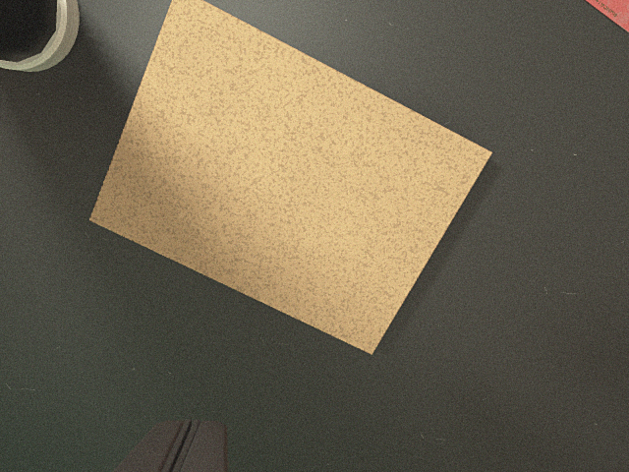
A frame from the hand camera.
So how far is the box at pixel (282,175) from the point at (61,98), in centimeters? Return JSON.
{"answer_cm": 19.9}
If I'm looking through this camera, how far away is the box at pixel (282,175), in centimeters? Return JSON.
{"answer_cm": 33.8}
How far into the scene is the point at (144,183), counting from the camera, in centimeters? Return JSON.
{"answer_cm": 34.3}
